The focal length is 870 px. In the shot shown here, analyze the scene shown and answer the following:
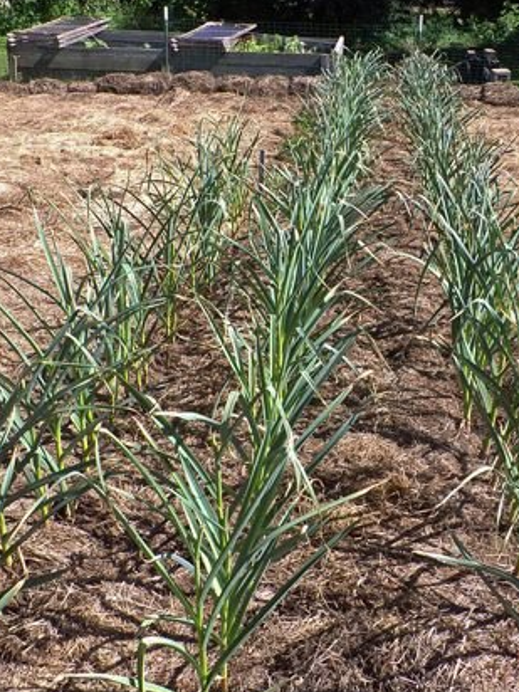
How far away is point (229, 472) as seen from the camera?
86.5 inches

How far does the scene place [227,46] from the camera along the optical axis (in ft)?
32.7

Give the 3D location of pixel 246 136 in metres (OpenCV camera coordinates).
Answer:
(-0.10, -1.63, 6.88)

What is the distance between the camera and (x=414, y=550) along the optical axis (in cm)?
187

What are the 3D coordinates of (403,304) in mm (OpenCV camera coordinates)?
(562, -160, 3359)

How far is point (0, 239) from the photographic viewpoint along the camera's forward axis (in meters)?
4.35

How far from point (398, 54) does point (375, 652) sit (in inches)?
488

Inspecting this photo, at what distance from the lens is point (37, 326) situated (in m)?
3.20

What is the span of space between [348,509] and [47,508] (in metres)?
0.69

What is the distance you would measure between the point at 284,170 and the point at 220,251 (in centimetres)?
63

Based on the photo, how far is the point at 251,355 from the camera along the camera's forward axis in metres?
1.83

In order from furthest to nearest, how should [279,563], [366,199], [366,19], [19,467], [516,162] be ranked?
[366,19] → [516,162] → [366,199] → [279,563] → [19,467]

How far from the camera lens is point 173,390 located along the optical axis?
263cm

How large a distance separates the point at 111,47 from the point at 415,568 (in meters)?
9.68

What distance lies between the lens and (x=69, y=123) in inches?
295

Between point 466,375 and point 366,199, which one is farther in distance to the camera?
point 366,199

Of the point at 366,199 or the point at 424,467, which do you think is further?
the point at 366,199

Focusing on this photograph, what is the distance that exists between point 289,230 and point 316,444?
0.59 m

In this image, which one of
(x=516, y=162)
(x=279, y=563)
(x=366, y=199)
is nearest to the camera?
(x=279, y=563)

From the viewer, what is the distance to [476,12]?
705 inches

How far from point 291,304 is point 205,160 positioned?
1163 mm

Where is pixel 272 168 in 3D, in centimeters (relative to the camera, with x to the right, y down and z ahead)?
(6, -79, 392)

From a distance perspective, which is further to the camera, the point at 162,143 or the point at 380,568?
the point at 162,143
